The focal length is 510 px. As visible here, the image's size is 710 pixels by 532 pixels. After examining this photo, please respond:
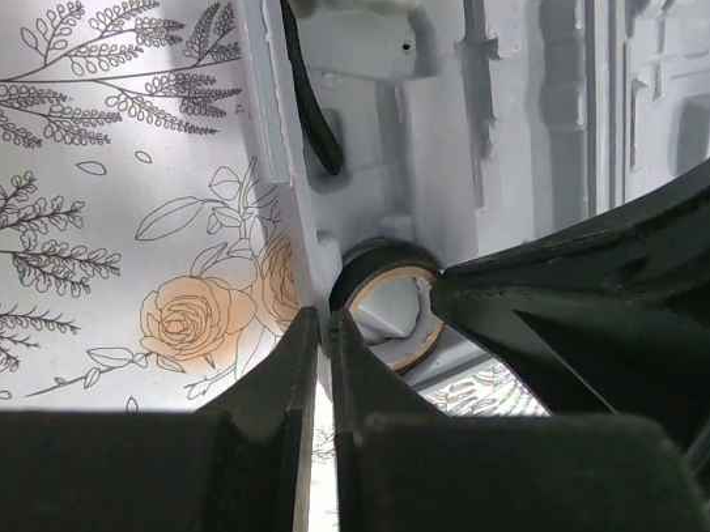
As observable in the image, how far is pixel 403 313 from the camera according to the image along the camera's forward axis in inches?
6.67

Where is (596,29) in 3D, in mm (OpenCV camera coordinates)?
(85, -83, 179)

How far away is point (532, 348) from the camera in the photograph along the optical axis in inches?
5.38

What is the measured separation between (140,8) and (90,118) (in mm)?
31

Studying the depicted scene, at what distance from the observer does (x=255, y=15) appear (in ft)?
0.401

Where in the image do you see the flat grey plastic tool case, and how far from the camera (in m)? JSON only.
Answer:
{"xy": [528, 131], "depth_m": 0.188}

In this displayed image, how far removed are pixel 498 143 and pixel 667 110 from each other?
87 millimetres

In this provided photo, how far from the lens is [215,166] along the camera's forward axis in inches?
5.66

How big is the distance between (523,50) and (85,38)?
138 millimetres

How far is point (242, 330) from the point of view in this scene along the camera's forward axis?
0.519ft

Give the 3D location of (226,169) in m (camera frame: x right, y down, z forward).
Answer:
(-0.037, -0.028, 0.146)

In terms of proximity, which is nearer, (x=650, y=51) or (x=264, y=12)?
(x=264, y=12)

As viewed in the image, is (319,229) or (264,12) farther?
(319,229)

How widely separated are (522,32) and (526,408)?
0.158 meters

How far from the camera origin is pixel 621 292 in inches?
3.72

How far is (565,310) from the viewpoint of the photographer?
0.379 ft

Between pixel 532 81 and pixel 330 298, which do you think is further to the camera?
pixel 532 81

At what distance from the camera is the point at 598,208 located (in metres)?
0.201
